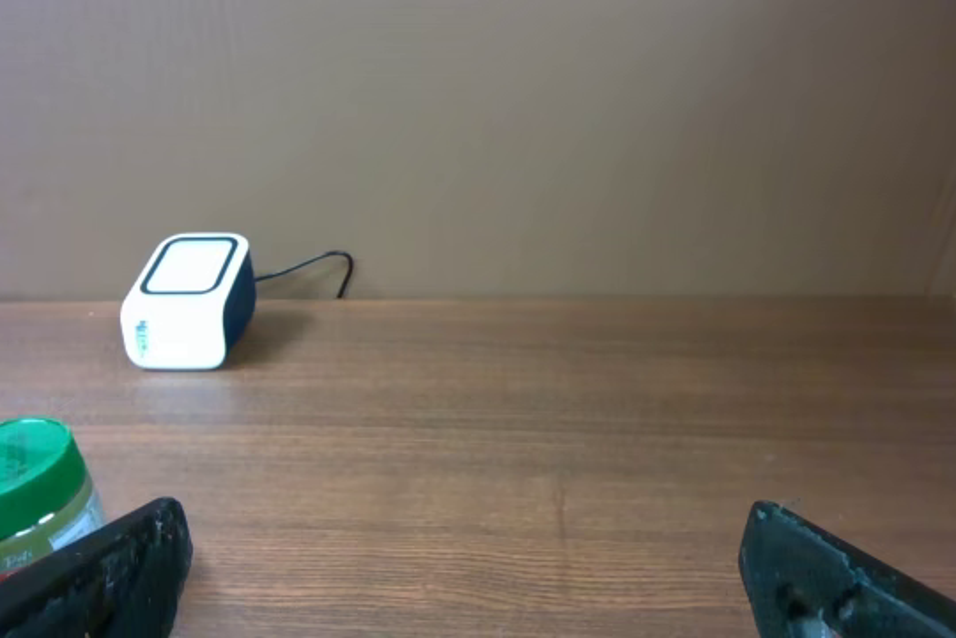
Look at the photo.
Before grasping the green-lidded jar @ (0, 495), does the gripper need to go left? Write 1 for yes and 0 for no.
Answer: 1
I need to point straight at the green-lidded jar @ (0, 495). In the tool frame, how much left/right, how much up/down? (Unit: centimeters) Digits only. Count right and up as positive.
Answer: -20.3, -10.2
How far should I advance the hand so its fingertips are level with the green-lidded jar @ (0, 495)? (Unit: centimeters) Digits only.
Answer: 12.0
